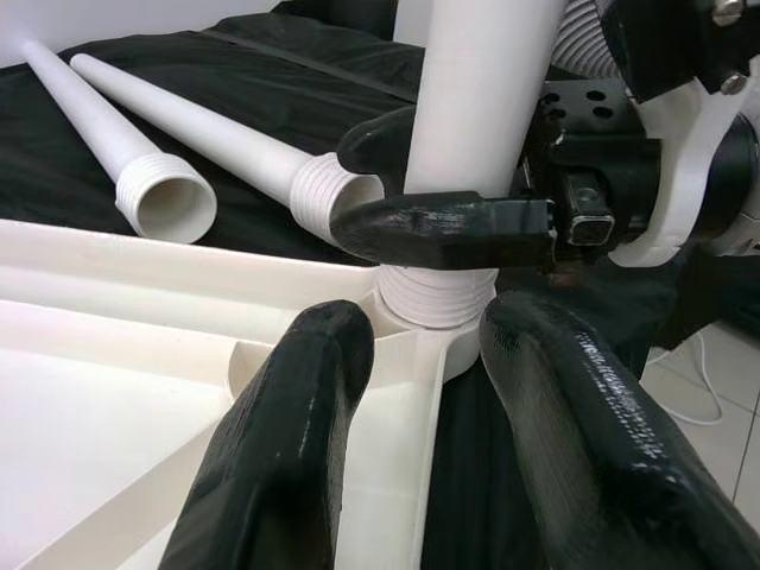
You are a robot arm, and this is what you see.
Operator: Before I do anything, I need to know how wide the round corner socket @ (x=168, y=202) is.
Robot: 0.066 metres.
